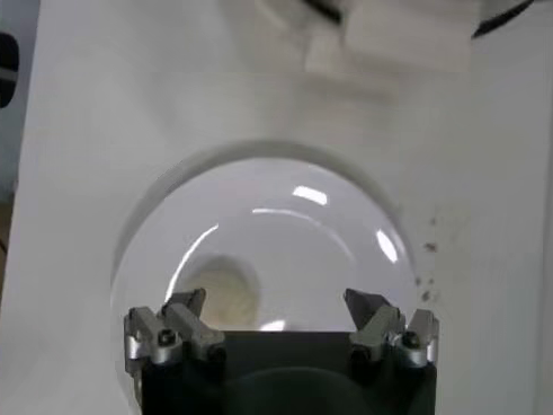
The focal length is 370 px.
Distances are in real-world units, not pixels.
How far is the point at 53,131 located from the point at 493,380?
56.2cm

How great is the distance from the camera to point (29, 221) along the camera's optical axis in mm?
347

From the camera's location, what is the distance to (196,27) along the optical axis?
1.264 feet

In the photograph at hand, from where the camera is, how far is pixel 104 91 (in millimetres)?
365

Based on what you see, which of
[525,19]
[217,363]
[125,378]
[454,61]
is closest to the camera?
[217,363]

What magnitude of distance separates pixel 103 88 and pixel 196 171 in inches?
4.96

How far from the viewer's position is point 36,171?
35.0 centimetres

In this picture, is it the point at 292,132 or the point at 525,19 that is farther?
the point at 525,19

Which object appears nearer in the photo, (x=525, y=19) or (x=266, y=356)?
(x=266, y=356)

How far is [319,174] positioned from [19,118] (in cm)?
76.4

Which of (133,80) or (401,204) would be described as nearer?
(133,80)

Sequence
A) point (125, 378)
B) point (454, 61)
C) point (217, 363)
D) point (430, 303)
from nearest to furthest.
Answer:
point (217, 363) < point (454, 61) < point (125, 378) < point (430, 303)

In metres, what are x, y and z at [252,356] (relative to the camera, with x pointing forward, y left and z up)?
(0.148, 0.010, -0.060)

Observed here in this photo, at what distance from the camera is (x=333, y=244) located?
401 mm

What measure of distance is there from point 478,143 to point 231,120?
11.56 inches

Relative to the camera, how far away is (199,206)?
0.361 m

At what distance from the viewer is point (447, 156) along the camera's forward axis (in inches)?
17.32

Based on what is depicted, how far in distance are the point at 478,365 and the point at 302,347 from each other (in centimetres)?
38.7

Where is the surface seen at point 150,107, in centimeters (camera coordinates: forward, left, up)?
(37.3, 13.0, 10.3)

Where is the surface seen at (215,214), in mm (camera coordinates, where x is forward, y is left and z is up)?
(370, 62, -7)

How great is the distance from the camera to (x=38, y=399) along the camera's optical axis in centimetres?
34.2

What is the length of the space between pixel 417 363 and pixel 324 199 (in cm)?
25.0

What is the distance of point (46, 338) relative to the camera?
1.134 feet
